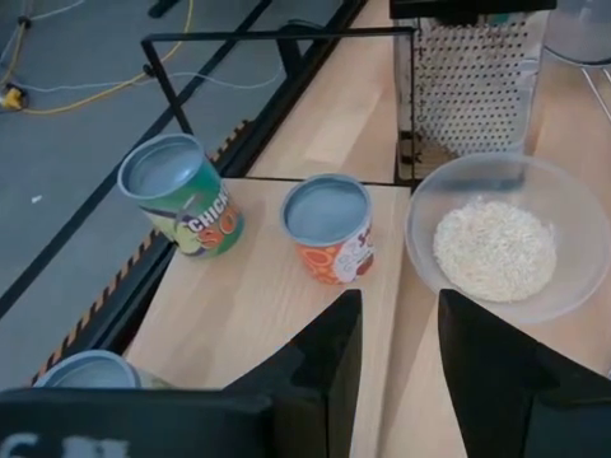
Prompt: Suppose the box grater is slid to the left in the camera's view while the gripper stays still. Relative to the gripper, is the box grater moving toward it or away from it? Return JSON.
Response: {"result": "toward it"}

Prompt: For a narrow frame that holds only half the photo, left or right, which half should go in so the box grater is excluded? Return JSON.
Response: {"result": "left"}

